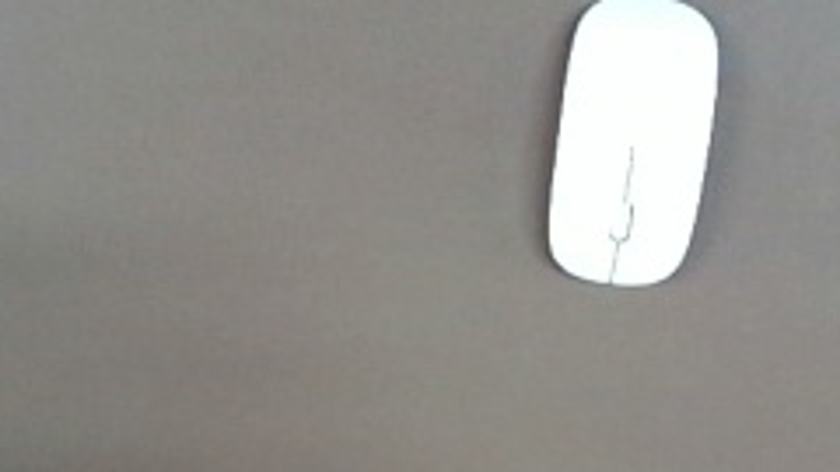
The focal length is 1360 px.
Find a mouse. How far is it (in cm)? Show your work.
Location: (635, 138)
Endpoints: (556, 131), (709, 151)
Span in pixels = sqrt((709 - 556)**2 + (151 - 131)**2) = 154 px
Physical span ~ 6.0 cm
Distance = focal length * physical span / span in pixels = 1360 * 6.0 / 154 = 53.0 cm
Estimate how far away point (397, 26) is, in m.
0.533
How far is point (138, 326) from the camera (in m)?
0.562
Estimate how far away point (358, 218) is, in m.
0.550
